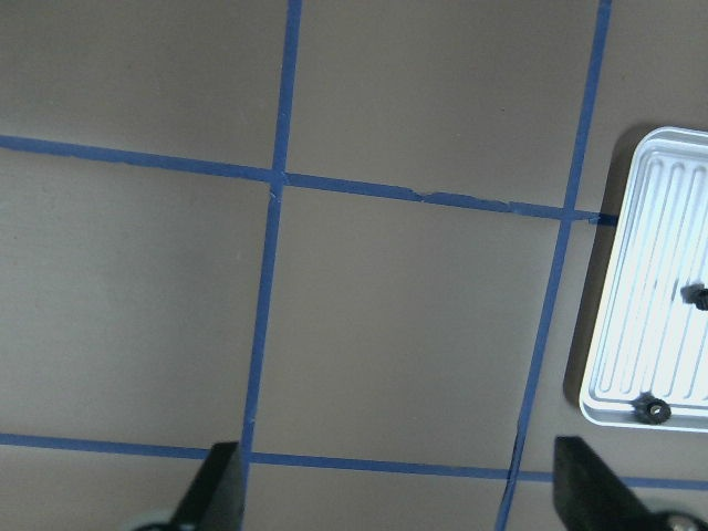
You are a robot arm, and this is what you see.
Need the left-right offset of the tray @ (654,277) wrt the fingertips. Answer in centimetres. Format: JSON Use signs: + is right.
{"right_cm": 25}
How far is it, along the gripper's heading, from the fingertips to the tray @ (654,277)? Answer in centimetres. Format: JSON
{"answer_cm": 29}
